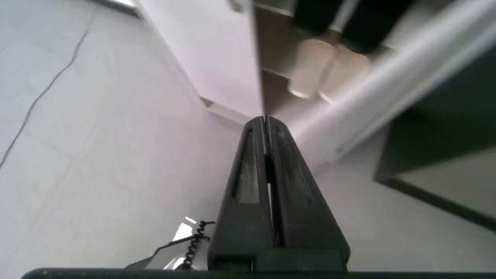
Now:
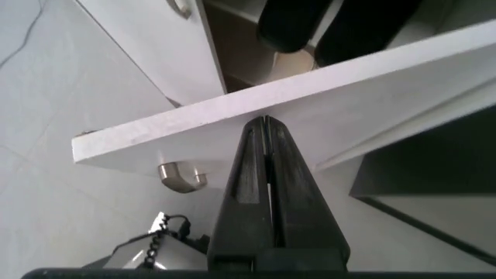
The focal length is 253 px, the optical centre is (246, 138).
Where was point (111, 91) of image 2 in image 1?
[149, 96]
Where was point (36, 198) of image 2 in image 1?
[85, 194]
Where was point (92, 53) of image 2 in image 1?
[131, 64]
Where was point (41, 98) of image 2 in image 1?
[88, 106]
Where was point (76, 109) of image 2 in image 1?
[119, 113]
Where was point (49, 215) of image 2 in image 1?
[97, 209]
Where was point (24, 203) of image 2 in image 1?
[75, 199]
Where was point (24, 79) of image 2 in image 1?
[73, 90]
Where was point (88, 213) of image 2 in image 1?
[131, 206]
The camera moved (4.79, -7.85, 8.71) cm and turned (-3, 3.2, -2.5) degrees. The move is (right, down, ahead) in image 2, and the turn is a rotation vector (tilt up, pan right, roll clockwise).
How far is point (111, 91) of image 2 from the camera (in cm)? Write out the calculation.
Same point in image 1: (149, 96)
Lens distortion: small
Corrected for the turn = (149, 96) rotated by (3, -3.2, 2.5) degrees = (134, 76)
Shift in x = 134 − 111 = 23 px
Pixels from centre = 134 − 246 = -112 px
Depth = (focal length × move right − pixels from centre × move ahead) / shift = (253 × 4.79 − (-112) × 8.71) / 23 = (1211.87 − (-975.52)) / 23 = 2187.39 / 23 = 95.1 cm
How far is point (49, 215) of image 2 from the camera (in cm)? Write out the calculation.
Same point in image 1: (97, 209)
Lens distortion: small
Corrected for the turn = (97, 209) rotated by (3, -3.2, 2.5) degrees = (77, 190)
Shift in x = 77 − 49 = 28 px
Pixels from centre = 77 − 246 = -169 px
Depth = (focal length × move right − pixels from centre × move ahead) / shift = (253 × 4.79 − (-169) × 8.71) / 28 = (1211.87 − (-1471.99)) / 28 = 2683.86 / 28 = 95.9 cm
